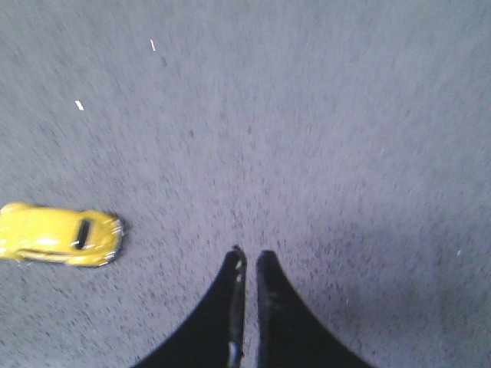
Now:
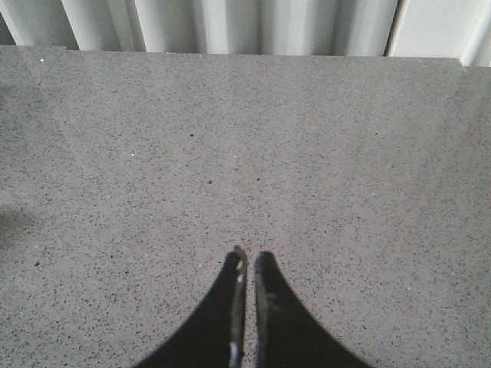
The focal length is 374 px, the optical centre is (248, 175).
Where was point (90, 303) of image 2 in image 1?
[64, 296]
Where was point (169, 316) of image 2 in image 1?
[154, 308]
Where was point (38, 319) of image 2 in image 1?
[8, 316]
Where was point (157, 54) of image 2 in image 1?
out of view
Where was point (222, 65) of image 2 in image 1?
out of view
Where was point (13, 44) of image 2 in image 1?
out of view
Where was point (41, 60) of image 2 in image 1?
out of view
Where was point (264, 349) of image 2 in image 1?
on the gripper
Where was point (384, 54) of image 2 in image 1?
out of view
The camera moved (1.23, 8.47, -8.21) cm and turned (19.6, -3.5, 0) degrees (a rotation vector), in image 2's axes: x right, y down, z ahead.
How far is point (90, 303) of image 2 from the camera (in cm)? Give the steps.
Match in image 1: (64, 296)
Lens distortion: small
Without the rotation = (64, 296) rotated by (-19.6, 3.5, 0) degrees = (59, 455)
Disparity in y = 455 - 303 = 152 px
Pixels from centre = 455 - 175 = 280 px
Depth = (focal length * move down - pixels from centre * move ahead) / disparity = (374 * 8.47 - 280 * (-8.21)) / 152 = (3167.78 - (-2298.8)) / 152 = 5466.58 / 152 = 36.0 cm
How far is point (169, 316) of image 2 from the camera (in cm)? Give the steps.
Match in image 1: (154, 308)
Lens distortion: small
Without the rotation = (154, 308) rotated by (-19.6, 3.5, 0) degrees = (161, 476)
Disparity in y = 476 - 316 = 160 px
Pixels from centre = 476 - 175 = 301 px
Depth = (focal length * move down - pixels from centre * move ahead) / disparity = (374 * 8.47 - 301 * (-8.21)) / 160 = (3167.78 - (-2471.21)) / 160 = 5638.99 / 160 = 35.2 cm
